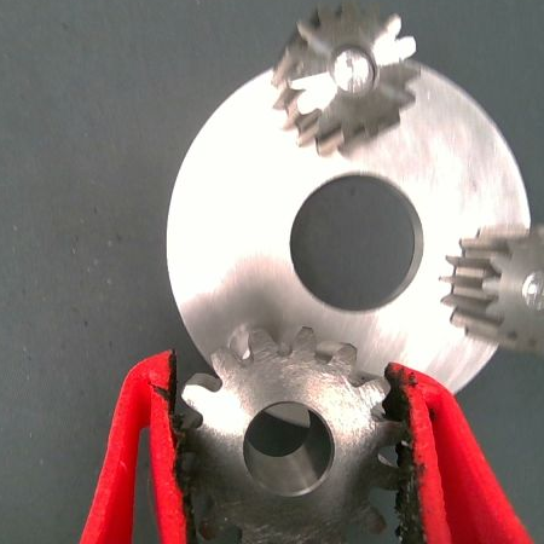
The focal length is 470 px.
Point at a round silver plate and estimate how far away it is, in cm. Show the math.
Position in the image: (244, 181)
Opposite edges: (173, 193), (476, 233)
Size in pixels = √((476 - 173)² + (233 - 193)²) = 306 px
Physical size ≈ 11.6 cm
Distance = focal length × physical size / size in pixels = 470 × 11.6 / 306 = 17.8 cm
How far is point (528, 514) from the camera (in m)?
0.20
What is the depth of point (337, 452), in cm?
8.0
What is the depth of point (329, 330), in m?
0.18
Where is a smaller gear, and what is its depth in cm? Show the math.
Position in the image: (524, 287)
Opposite edges: (516, 350), (529, 231)
Size in pixels = √((529 - 516)² + (350 - 231)²) = 120 px
Physical size ≈ 3.9 cm
Distance = focal length × physical size / size in pixels = 470 × 3.9 / 120 = 15.3 cm
